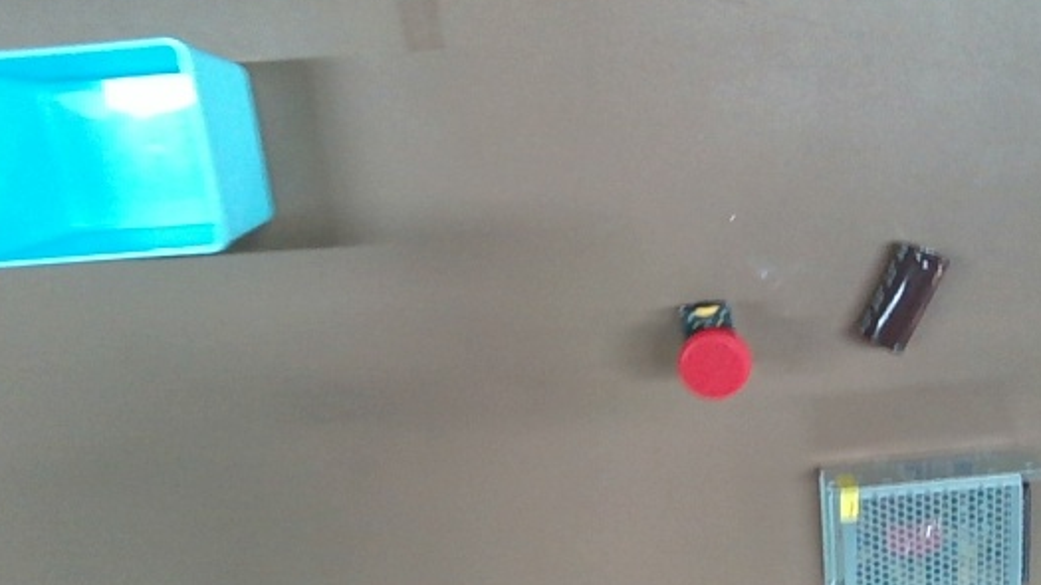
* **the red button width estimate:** 3.7 cm
